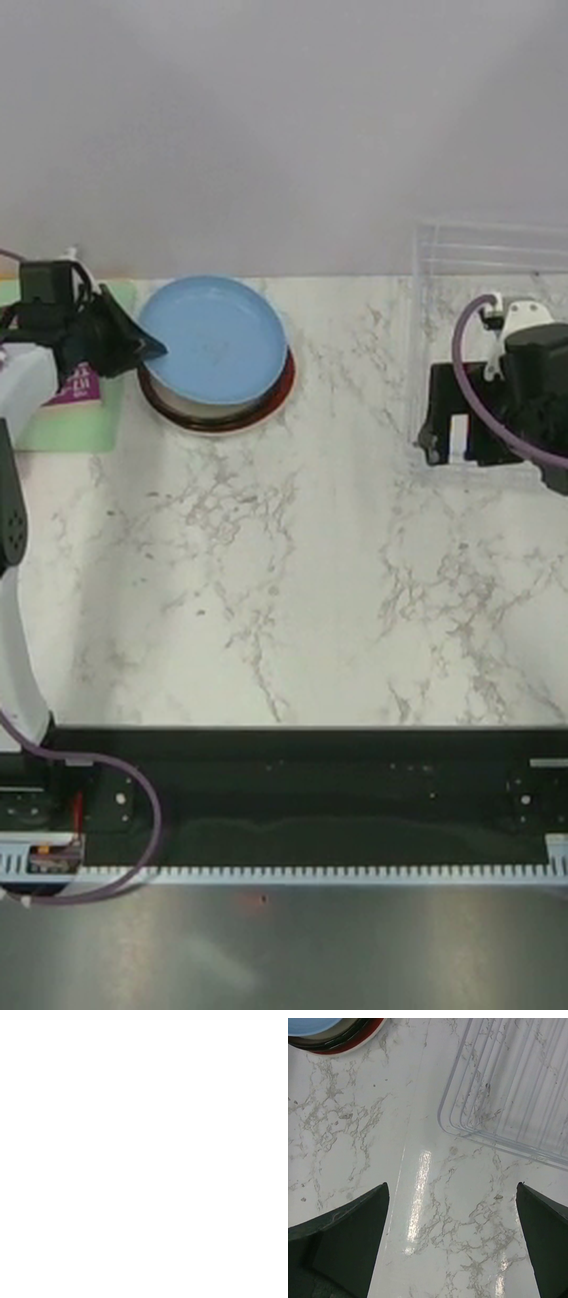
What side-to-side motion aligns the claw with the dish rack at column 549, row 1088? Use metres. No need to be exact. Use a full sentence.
The lateral move that lines the hand up with the dish rack at column 549, row 1088 is 0.14 m right.
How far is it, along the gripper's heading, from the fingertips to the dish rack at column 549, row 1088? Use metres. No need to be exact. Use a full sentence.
The forward offset of the dish rack at column 549, row 1088 from the gripper's fingertips along the gripper's axis is 0.20 m.
